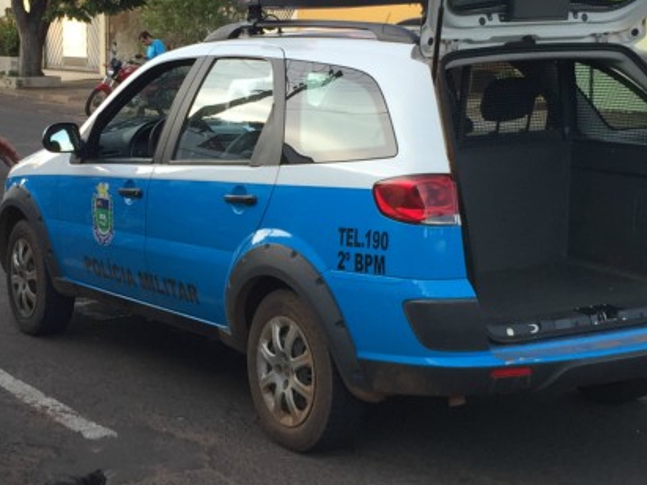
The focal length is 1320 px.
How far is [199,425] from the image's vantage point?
5.57 meters

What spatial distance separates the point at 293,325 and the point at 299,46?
1165 mm

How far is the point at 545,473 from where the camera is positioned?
509cm

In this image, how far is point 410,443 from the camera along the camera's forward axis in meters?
5.38

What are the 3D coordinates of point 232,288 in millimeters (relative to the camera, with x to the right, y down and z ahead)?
(-371, 189, 5334)

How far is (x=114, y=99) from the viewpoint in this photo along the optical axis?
20.9 ft

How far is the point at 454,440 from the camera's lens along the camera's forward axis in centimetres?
544

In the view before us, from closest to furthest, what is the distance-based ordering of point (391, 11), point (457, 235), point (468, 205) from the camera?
point (457, 235) < point (468, 205) < point (391, 11)

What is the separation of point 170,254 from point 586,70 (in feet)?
6.45

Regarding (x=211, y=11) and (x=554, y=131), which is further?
(x=211, y=11)

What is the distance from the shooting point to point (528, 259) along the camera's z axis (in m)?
6.15

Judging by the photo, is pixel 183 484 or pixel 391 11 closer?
pixel 183 484

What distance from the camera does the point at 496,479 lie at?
5014 millimetres

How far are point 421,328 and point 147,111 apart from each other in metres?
2.26

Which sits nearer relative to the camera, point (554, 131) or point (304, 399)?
point (304, 399)

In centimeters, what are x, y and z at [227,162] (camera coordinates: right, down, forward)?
(-40, -33, 553)

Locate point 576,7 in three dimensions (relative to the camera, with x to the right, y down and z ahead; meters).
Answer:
(1.01, -0.95, 5.41)

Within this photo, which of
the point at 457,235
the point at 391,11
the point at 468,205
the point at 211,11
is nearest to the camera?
the point at 457,235

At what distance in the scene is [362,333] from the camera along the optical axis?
4.75m

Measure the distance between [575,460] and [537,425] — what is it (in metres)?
0.42

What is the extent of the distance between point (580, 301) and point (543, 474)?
0.79 metres

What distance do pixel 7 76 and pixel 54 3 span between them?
4126 mm

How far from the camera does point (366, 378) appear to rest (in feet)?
15.7
